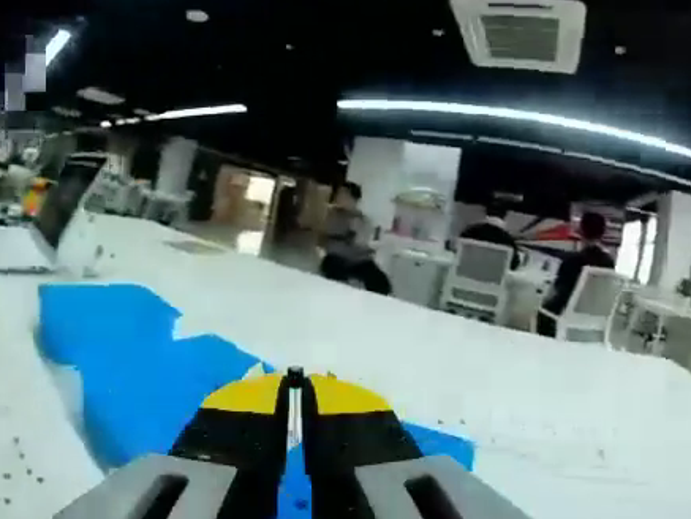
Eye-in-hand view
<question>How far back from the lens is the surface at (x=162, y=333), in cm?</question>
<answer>Roughly 34.7 centimeters</answer>
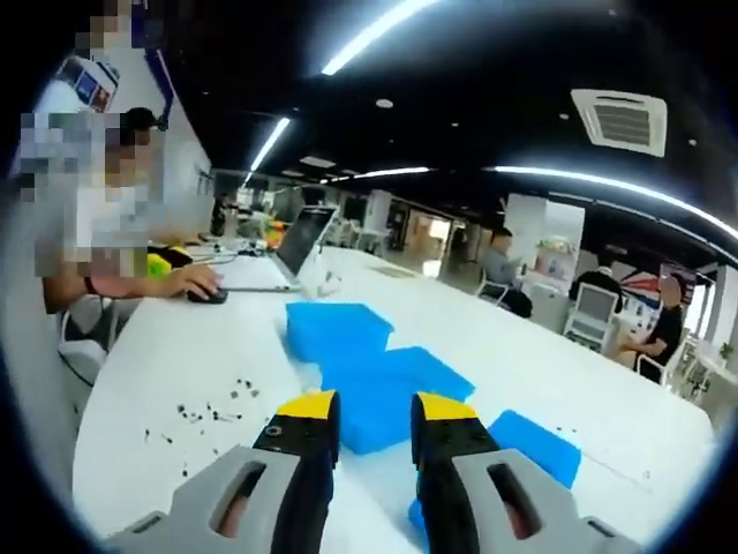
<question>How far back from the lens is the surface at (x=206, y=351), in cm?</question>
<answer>Roughly 29.3 centimeters</answer>
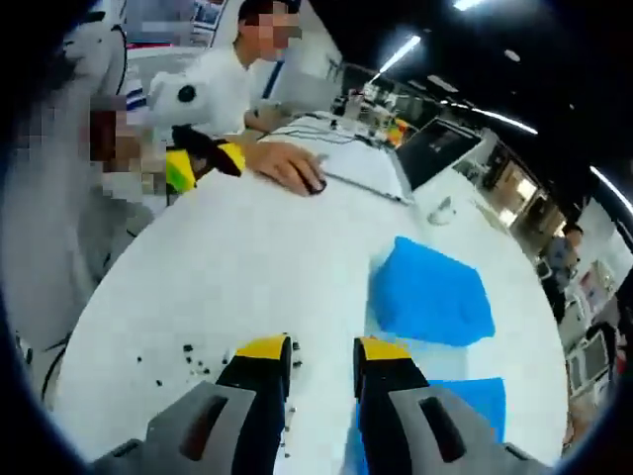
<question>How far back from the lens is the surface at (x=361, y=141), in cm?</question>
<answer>Roughly 74.2 centimeters</answer>
